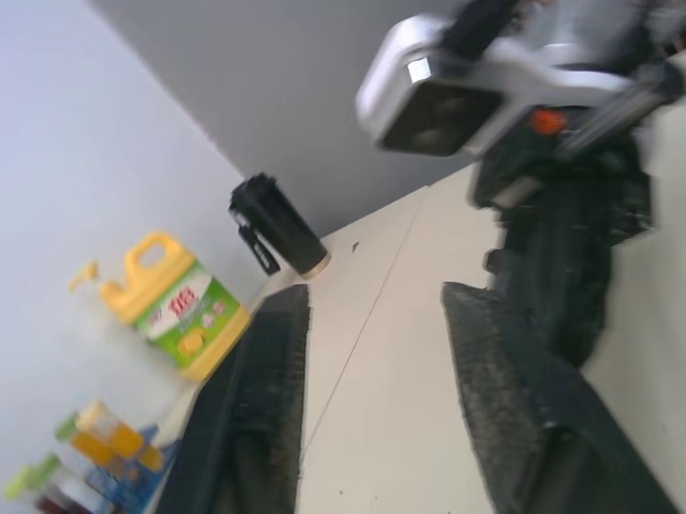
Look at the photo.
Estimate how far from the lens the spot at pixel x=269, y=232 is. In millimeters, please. It's 690 millimeters away.
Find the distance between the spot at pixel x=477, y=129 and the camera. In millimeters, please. 160 millimeters.
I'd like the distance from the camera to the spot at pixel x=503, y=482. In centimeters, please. That's 7.0 centimeters.
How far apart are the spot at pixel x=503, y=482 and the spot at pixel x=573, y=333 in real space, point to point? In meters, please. ~0.067 meters
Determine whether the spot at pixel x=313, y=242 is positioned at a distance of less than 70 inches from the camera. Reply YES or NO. YES
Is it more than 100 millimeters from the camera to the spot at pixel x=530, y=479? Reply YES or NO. NO
